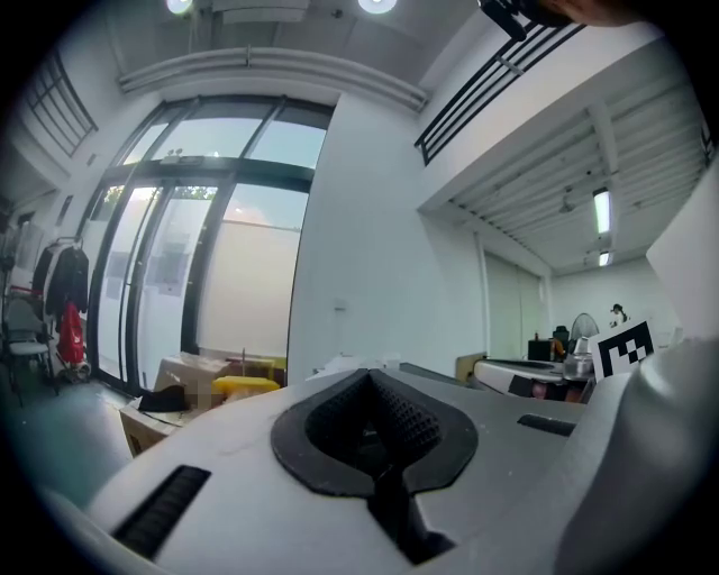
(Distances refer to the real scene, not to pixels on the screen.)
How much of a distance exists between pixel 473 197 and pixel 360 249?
5.473 feet

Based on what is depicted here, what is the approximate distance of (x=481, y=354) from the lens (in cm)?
181.7

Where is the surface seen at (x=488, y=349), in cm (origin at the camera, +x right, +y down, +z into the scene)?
(163.2, 83.7, 188.2)

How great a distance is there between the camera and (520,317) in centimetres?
275.0

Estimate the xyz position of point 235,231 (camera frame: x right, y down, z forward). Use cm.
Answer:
(-127.5, -54.2, 140.9)

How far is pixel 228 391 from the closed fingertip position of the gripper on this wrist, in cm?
113.9

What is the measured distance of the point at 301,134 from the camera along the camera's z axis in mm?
1820

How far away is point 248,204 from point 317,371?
69.47 inches

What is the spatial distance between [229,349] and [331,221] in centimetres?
147.3

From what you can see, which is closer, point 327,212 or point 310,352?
point 310,352

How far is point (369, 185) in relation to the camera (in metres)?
1.642

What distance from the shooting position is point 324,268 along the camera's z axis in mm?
1339

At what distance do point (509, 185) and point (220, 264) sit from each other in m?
3.205

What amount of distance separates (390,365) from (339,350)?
636 mm

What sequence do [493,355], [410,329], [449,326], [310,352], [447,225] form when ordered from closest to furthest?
[310,352], [410,329], [449,326], [447,225], [493,355]

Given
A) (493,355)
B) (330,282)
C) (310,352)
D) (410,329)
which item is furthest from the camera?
(493,355)

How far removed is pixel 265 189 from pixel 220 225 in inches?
24.49

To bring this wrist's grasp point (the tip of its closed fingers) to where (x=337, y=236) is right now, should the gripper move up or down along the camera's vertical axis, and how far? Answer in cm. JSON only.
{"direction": "up", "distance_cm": 48.7}

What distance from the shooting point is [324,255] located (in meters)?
1.357

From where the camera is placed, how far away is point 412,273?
1.646 meters

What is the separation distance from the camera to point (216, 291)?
4.164 feet

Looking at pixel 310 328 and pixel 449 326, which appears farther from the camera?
pixel 449 326

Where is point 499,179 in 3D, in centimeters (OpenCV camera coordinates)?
(151.7, -121.1, 142.4)

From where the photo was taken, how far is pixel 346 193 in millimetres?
1526

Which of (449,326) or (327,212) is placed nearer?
(327,212)

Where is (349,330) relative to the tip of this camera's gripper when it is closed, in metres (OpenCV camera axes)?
(-0.122, 0.301, 1.224)

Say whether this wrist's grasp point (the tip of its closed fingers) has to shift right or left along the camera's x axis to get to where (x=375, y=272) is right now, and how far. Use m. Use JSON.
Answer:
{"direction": "right", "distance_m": 0.095}
